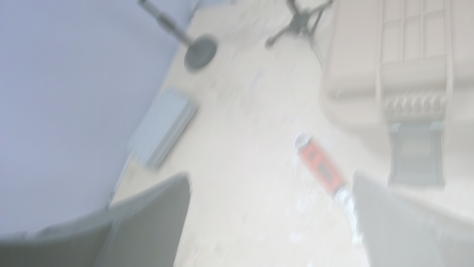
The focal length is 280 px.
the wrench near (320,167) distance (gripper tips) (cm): 33
